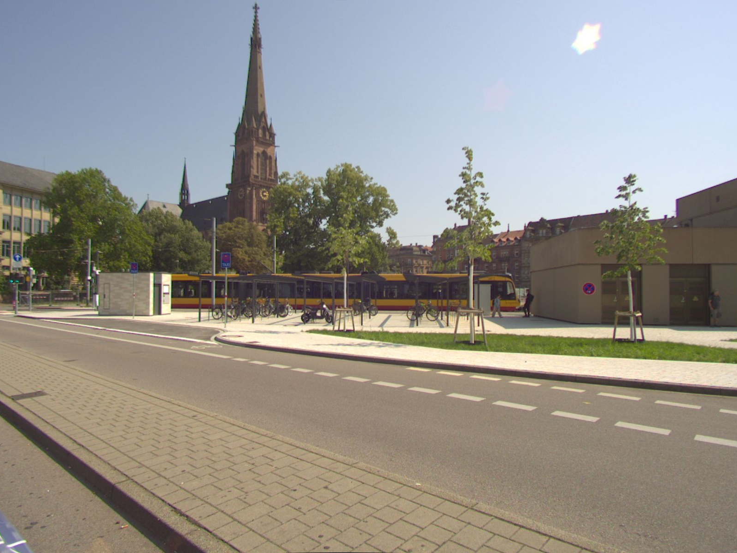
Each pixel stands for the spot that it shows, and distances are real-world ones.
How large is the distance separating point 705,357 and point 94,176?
79515 millimetres

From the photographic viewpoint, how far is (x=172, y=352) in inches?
469

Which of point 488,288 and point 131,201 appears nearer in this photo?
point 488,288

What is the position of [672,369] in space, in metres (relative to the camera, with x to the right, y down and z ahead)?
(5.93, 1.77, 9.34)

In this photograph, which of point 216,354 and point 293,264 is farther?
point 293,264

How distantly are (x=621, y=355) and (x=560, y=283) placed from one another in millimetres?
14671

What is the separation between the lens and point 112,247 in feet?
246

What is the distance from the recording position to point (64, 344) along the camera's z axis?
46.4 ft

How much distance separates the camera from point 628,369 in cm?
929

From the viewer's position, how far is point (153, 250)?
75832 millimetres

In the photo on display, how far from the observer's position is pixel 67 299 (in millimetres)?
70470

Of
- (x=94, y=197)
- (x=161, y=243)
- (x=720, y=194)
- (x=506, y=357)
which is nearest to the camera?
(x=506, y=357)

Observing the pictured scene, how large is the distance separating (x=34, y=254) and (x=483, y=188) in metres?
77.3

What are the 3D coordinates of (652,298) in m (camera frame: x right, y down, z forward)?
(13.31, 1.00, 22.41)

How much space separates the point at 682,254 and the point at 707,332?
427 cm

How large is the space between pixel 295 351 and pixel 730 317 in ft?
69.6

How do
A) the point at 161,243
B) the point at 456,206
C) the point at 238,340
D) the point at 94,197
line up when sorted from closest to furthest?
1. the point at 456,206
2. the point at 238,340
3. the point at 94,197
4. the point at 161,243

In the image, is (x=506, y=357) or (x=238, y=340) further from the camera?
(x=238, y=340)

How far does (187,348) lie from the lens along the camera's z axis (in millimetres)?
13411

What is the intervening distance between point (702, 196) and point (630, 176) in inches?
649

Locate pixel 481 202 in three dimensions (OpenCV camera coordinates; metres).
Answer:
(3.44, -2.21, 14.26)

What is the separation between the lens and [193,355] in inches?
454

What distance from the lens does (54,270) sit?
66.9m
